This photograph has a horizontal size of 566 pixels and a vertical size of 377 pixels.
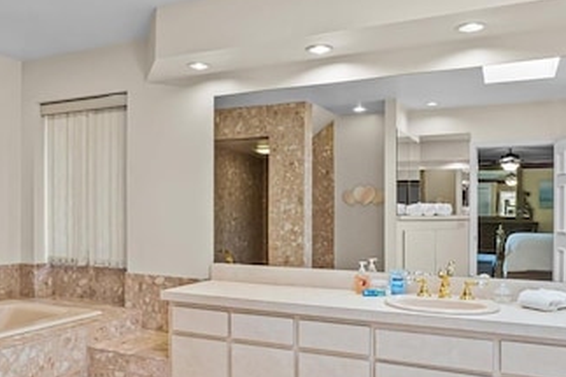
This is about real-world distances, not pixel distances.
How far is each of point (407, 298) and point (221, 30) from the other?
1786 mm

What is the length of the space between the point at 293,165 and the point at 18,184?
8.29 feet

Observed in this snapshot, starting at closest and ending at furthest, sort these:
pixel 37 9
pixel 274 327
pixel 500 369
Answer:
pixel 500 369
pixel 274 327
pixel 37 9

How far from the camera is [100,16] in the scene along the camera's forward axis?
11.1ft

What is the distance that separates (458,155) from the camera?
9.78 ft

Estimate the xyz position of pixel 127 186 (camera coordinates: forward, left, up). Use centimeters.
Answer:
(401, 120, 1)

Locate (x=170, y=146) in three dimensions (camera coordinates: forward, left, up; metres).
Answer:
(3.74, 0.80, 0.29)

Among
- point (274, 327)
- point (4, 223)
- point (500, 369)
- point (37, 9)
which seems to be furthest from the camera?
point (4, 223)

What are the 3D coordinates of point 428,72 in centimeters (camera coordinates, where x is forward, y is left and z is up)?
(299, -80, 63)

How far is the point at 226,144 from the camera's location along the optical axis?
356cm

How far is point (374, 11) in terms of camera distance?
2.64m

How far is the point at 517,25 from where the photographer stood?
264cm

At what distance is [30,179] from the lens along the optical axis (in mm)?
4361

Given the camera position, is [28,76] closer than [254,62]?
No

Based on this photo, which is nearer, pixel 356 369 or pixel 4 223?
pixel 356 369

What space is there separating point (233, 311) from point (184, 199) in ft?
3.54

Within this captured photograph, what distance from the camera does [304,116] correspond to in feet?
10.9

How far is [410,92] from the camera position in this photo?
3.07 metres

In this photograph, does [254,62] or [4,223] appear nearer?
[254,62]

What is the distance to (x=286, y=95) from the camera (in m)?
3.38

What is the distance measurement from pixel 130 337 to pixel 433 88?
2572mm

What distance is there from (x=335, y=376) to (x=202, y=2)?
217 centimetres

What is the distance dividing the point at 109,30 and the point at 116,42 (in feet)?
0.98
